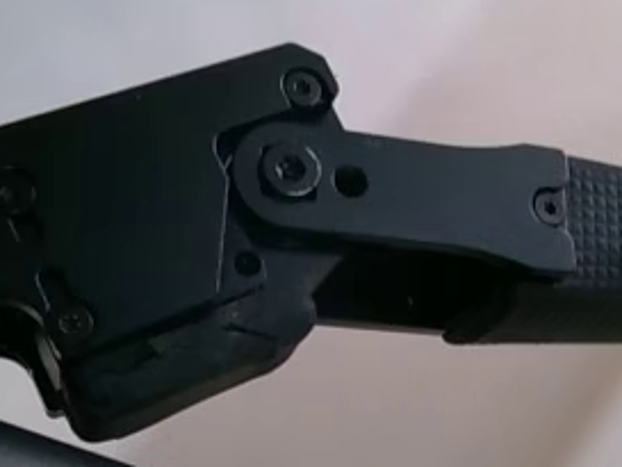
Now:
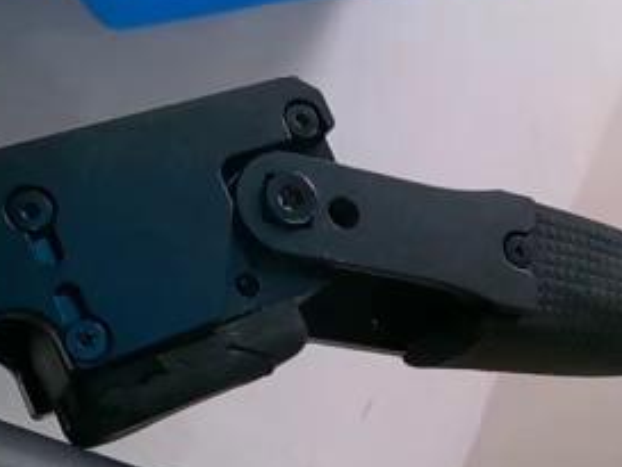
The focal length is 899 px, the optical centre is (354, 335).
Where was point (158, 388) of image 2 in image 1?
on the gripper
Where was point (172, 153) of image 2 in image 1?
on the gripper
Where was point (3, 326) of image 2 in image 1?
on the gripper
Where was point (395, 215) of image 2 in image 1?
on the gripper
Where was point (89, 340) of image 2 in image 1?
on the gripper
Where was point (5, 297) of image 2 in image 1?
on the gripper
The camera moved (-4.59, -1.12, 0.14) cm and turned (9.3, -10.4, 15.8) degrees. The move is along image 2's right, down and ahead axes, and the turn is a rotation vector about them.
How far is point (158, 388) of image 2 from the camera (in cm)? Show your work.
Match in image 1: it moves with the camera, so can't triangulate
Depth ~ 8.1 cm
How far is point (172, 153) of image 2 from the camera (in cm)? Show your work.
Match in image 1: it moves with the camera, so can't triangulate
Depth ~ 8.3 cm
